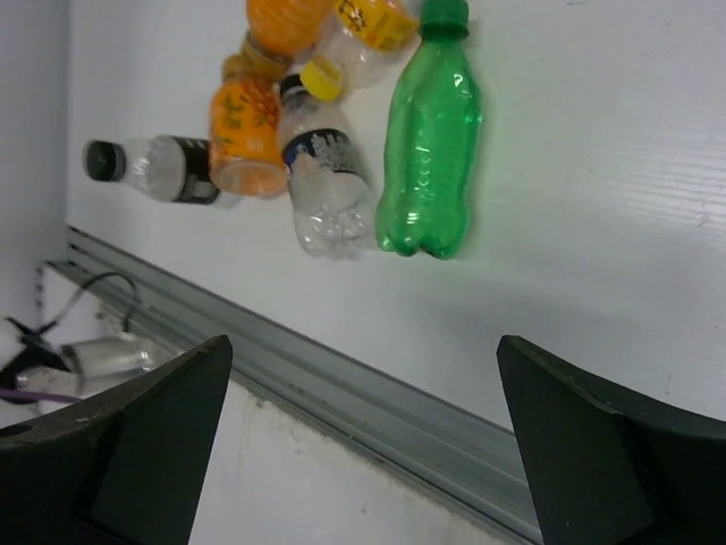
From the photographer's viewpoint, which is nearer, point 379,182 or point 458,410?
point 458,410

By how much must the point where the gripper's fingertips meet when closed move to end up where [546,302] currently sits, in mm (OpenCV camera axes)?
(115, -6, 134)

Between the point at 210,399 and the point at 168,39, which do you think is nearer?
the point at 210,399

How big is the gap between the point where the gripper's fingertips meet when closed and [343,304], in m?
0.234

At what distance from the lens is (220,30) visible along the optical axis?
451 mm

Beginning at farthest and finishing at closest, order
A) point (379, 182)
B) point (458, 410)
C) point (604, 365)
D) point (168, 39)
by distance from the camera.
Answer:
point (168, 39) → point (379, 182) → point (458, 410) → point (604, 365)

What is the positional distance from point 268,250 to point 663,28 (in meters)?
0.338

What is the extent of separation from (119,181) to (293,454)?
0.943 ft

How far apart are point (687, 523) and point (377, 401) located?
31.5cm

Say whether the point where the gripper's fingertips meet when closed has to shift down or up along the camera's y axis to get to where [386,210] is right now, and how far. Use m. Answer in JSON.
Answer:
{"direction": "up", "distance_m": 0.066}

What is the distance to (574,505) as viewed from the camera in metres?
0.095

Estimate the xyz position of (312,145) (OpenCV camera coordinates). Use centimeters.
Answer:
(-4.0, -9.3, 32.1)

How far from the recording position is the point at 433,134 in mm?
274

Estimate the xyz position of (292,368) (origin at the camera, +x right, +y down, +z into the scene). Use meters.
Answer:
(-0.073, 0.088, 0.425)

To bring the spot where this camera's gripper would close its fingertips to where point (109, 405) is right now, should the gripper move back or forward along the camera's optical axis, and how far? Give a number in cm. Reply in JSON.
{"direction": "back", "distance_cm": 5.9}

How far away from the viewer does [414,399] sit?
1.138 ft

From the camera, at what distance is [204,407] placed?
12.7 centimetres

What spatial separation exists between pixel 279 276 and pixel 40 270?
61.6 cm

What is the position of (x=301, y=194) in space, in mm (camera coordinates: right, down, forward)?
(-48, -58, 319)

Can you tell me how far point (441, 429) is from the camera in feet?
1.098

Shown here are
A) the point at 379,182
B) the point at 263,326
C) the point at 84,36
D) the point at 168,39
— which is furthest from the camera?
the point at 84,36

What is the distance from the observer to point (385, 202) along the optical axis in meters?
0.299

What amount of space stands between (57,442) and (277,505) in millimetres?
432

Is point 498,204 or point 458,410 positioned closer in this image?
point 498,204

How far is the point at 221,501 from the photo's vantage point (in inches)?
19.74

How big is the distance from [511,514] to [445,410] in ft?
0.268

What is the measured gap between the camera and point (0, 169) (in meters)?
0.706
